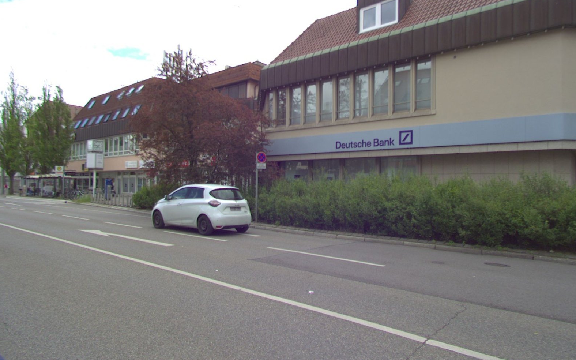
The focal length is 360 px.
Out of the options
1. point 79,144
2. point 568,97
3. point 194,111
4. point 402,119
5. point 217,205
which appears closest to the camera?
point 217,205

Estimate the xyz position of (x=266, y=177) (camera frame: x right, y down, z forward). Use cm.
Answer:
(-102, -11, 1696)

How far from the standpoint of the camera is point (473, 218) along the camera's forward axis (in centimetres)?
876

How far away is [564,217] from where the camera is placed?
25.8 ft

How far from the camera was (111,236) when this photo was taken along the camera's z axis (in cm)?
1059

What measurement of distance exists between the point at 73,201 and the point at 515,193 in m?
35.6

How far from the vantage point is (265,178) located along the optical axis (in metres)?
17.0

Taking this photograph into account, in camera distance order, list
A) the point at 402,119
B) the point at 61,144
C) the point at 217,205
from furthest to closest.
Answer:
1. the point at 61,144
2. the point at 402,119
3. the point at 217,205

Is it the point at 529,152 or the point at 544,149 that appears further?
the point at 529,152

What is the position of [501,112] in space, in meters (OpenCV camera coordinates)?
(8.05, -2.49, 13.91)

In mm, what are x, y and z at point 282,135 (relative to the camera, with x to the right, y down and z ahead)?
(-292, -2461, 20721)

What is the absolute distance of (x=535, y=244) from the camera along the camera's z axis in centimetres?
857

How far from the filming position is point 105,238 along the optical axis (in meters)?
10.1

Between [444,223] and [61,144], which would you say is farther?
[61,144]

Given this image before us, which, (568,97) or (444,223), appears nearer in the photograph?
(444,223)

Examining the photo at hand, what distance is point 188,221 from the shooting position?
11309mm

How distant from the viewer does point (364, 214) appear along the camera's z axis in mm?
11157

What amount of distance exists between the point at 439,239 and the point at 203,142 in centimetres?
1116

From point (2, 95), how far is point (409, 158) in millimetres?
60394

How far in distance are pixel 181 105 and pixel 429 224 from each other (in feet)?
41.9

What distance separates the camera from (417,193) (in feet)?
34.4

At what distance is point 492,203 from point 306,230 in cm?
560

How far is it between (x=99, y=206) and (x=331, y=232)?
21788mm
